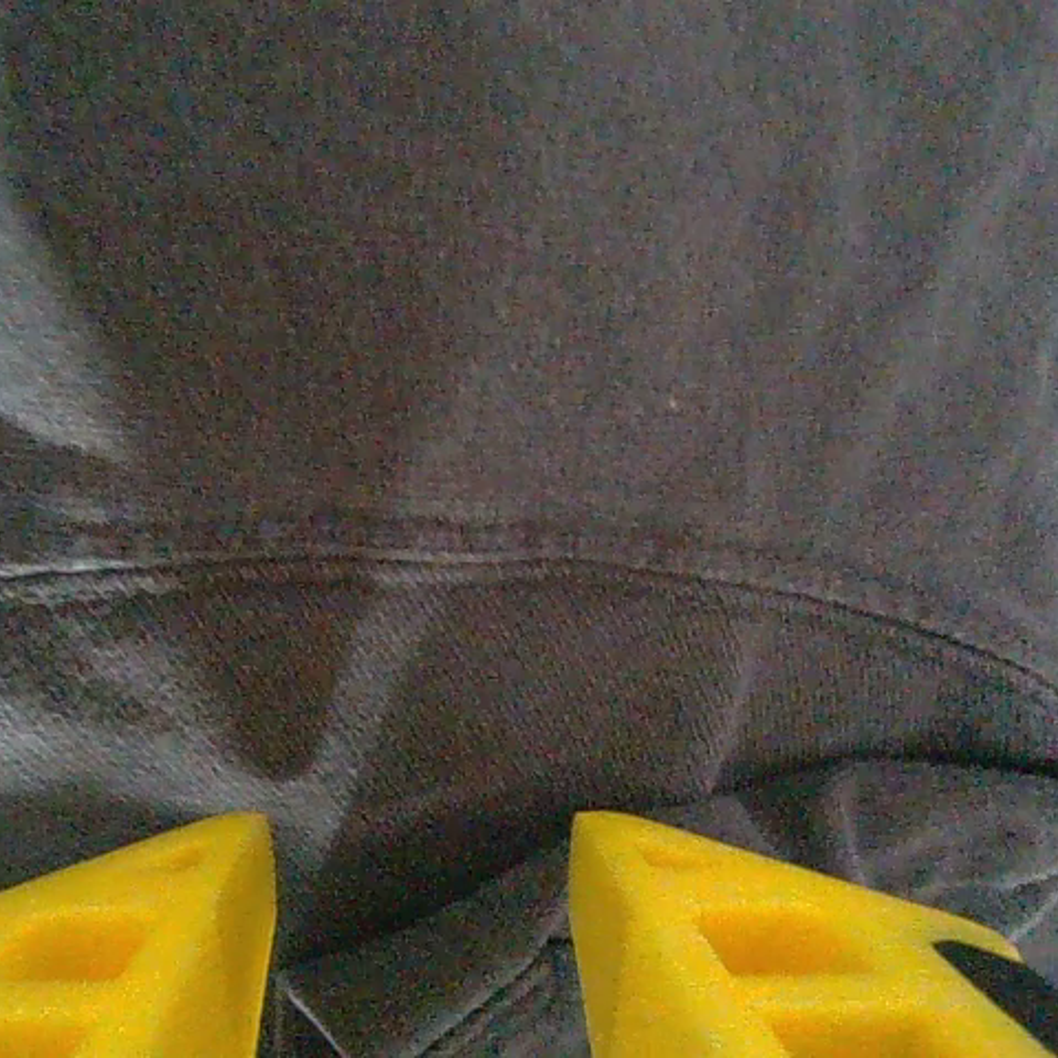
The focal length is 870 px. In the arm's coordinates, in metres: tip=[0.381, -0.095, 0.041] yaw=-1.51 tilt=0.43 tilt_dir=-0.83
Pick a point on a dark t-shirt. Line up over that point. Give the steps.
Dark t-shirt: at (560, 397)
Spot straight below the gripper: (410, 842)
Error right in the image: about 0.013 m
Error up in the image: about 0.048 m
Image right, in the arm's axes = (cos(yaw), sin(yaw)) = (cos(-1.51), sin(-1.51)) = (0.061, -0.998)
Image up, in the arm's axes = (-sin(yaw), cos(yaw)) = (0.998, 0.061)
Move = error right * image right + error up * image up = 0.013 * (0.061, -0.998) + 0.048 * (0.998, 0.061) = (0.049, -0.010) m
Target = tip + move = (0.381, -0.095) + (0.049, -0.010) = (0.430, -0.105) m
Length of the move = sqrt(0.049^2 + (-0.010)^2) = 0.050 m
Lined up already (within 0.02 m)? 0.050 >= 0.02, so no
